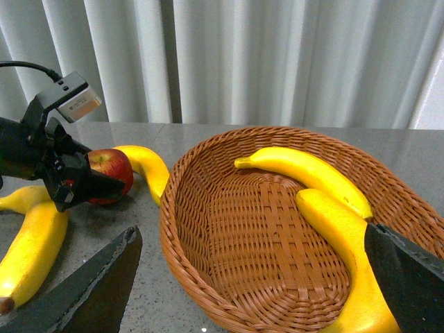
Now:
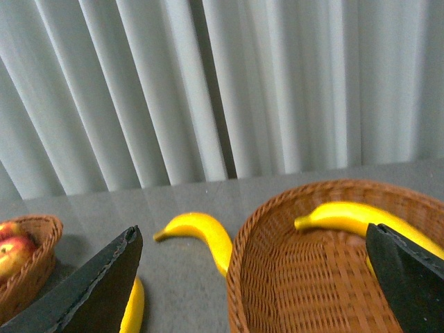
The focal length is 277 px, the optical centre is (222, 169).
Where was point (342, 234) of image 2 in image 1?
[277, 176]
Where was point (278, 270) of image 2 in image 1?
[213, 202]
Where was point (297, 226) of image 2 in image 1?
[236, 166]
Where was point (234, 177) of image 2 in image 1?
[179, 122]
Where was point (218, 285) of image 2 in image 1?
[150, 213]
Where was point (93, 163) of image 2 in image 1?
[16, 84]
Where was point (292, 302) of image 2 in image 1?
[223, 229]
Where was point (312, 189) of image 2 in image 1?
[255, 133]
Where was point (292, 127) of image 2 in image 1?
[244, 77]
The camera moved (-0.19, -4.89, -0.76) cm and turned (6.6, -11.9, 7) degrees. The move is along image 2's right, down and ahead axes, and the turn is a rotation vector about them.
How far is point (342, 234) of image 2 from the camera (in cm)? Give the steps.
Same point in image 1: (277, 176)
Lens distortion: small
Without the rotation = (277, 176) rotated by (-6.6, 11.9, -7) degrees = (344, 199)
Disparity in y = 199 − 234 = -35 px
Pixels from centre = 199 − 169 = 30 px
Depth = (focal length × move down − pixels from centre × move ahead) / disparity = (277 × (-4.89) − 30 × (-0.76)) / (-35) = (-1354.53 − (-22.8)) / (-35) = -1331.73 / (-35) = 38.0 cm
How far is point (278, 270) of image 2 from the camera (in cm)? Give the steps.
Same point in image 1: (213, 202)
Lens distortion: small
Without the rotation = (213, 202) rotated by (-6.6, 11.9, -7) degrees = (278, 233)
Disparity in y = 233 − 270 = -37 px
Pixels from centre = 233 − 169 = 64 px
Depth = (focal length × move down − pixels from centre × move ahead) / disparity = (277 × (-4.89) − 64 × (-0.76)) / (-37) = (-1354.53 − (-48.64)) / (-37) = -1305.89 / (-37) = 35.3 cm
